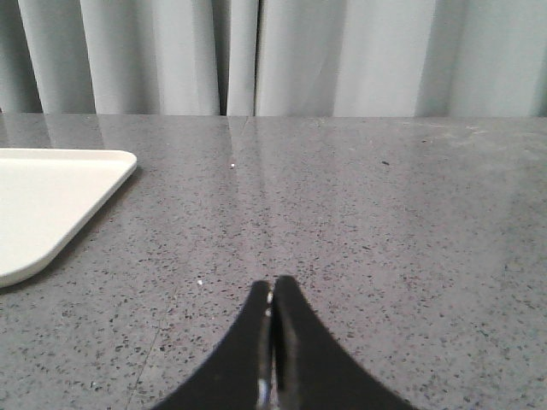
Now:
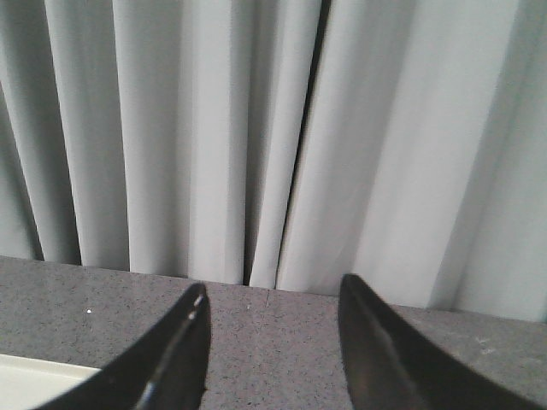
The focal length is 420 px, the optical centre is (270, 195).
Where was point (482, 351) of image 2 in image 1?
[474, 132]
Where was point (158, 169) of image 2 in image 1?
out of view
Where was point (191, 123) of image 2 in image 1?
out of view
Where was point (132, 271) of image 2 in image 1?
[99, 114]
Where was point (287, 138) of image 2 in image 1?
out of view
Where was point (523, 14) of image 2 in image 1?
out of view
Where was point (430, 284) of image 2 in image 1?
[415, 86]
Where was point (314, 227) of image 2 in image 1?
[289, 32]
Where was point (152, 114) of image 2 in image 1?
out of view
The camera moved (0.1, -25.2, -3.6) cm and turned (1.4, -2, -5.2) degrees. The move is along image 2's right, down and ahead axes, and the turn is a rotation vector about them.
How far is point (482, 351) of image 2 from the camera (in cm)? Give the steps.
Match in image 1: (474, 132)
Lens distortion: small
Without the rotation = (474, 132) rotated by (-1.4, 2, 5.2) degrees = (496, 161)
Disparity in y = 161 - 351 = -190 px
Pixels from centre = 161 - 195 = -34 px
Depth = (focal length · move down - pixels from centre · move ahead) / disparity = (420 · (-25.2) - (-34) · (-3.6)) / (-190) = (-10584 - 122.4) / (-190) = -10706.4 / (-190) = 56.3 cm
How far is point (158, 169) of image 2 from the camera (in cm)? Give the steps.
Match in image 1: out of view, so can't triangulate
Depth ≈ 62.6 cm
